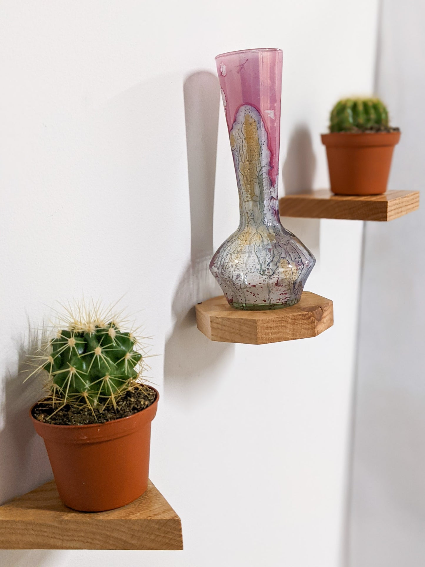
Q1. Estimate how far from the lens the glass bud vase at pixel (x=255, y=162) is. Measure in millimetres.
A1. 669 millimetres

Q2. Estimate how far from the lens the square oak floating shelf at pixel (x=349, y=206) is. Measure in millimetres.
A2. 774 millimetres

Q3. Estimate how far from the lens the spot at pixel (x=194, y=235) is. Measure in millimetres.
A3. 700 millimetres

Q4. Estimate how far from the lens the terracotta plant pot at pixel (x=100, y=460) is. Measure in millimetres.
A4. 560 millimetres

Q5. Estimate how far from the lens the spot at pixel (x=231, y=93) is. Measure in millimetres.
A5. 657 millimetres

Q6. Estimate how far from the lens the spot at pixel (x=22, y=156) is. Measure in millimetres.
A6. 571 millimetres

